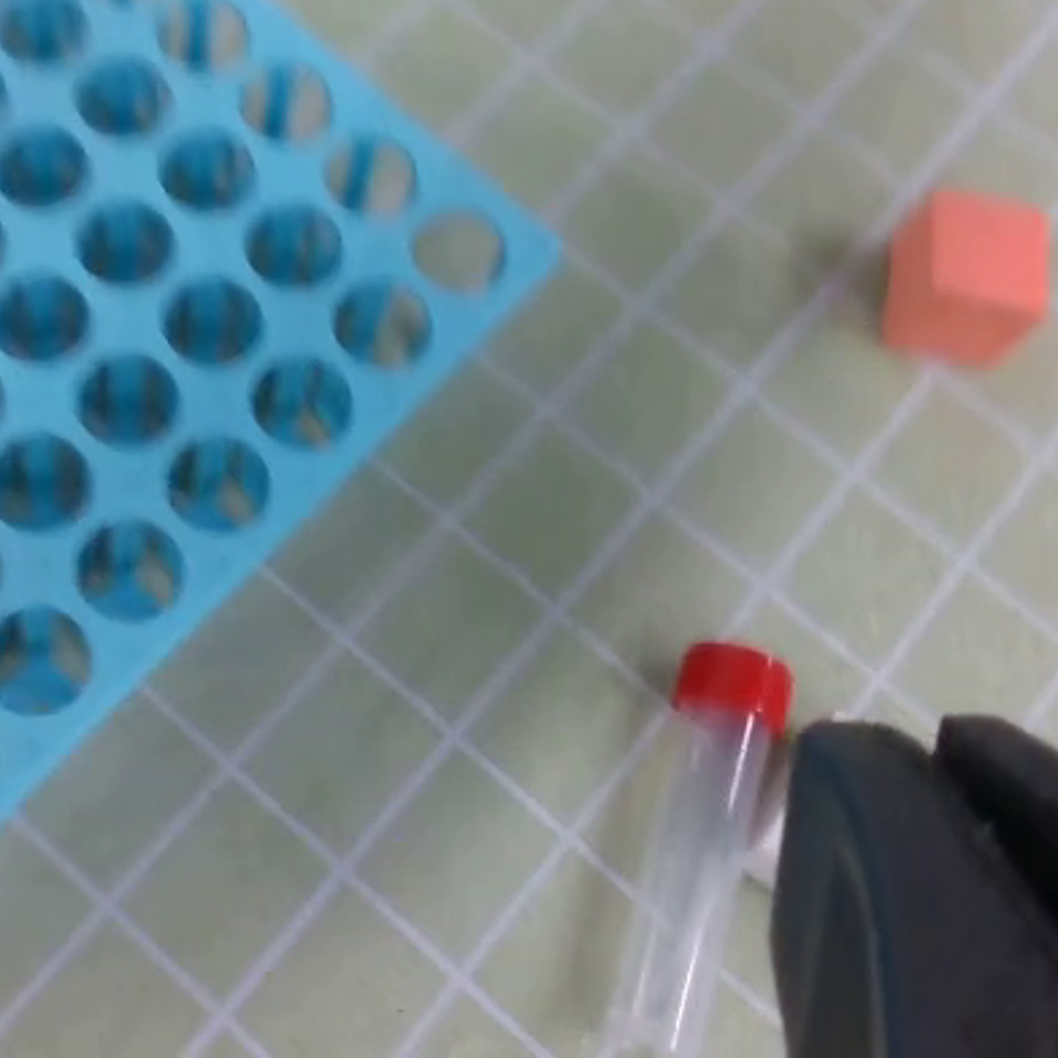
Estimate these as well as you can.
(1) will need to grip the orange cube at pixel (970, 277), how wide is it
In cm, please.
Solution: 4.8
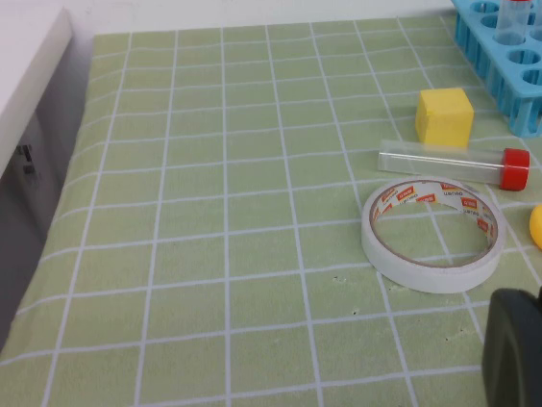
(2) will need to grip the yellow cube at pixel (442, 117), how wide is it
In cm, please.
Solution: 4.7
